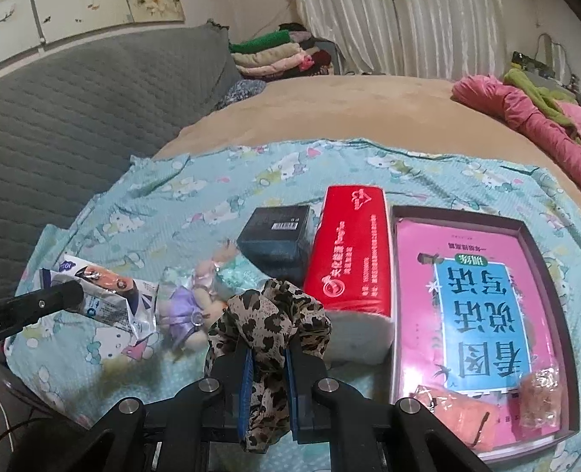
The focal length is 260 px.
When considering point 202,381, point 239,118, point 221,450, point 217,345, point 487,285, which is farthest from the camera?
point 239,118

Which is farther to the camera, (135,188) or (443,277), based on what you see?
(135,188)

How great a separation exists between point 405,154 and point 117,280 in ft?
1.857

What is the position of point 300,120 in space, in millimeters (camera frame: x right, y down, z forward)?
(35, -366, 778)

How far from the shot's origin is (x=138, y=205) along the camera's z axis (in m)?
0.524

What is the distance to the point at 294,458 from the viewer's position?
16.2cm

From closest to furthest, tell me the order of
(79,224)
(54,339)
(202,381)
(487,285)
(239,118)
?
(202,381), (487,285), (54,339), (79,224), (239,118)

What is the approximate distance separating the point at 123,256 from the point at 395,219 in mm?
453

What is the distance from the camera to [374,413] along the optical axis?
0.063 metres

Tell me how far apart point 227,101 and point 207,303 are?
4.331 feet

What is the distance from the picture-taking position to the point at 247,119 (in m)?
0.902

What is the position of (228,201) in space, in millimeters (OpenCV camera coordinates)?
(-114, -66, 478)

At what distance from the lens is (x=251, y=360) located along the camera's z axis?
0.312 ft

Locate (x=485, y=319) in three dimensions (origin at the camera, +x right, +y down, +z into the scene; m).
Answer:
(0.215, 0.082, 0.218)

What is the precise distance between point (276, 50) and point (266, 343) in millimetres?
1986

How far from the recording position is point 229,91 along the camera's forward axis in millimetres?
1379

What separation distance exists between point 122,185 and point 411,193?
0.724 m

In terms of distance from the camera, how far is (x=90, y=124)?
595 mm

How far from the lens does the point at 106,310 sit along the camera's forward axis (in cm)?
16.4

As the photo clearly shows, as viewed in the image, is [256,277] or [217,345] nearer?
[217,345]

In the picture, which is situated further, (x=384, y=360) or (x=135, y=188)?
(x=135, y=188)

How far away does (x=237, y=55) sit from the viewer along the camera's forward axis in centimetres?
156.2

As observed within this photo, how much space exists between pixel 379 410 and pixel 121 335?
1.128 feet
